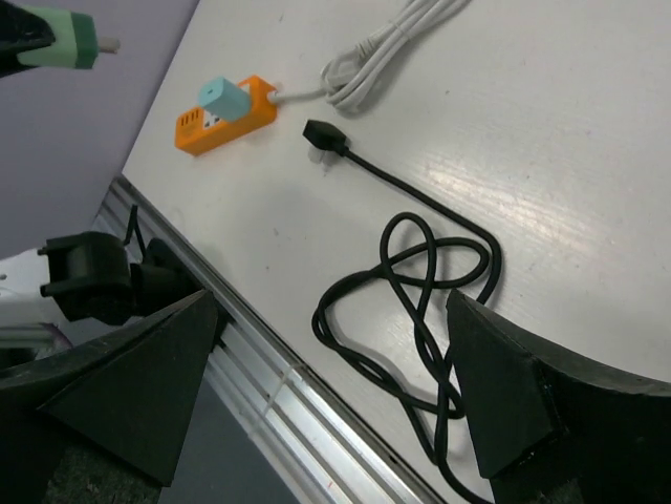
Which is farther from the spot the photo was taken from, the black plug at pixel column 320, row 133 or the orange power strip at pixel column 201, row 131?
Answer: The orange power strip.
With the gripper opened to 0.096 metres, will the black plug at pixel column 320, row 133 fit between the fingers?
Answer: Yes.
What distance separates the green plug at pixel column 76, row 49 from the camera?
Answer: 0.261 metres.
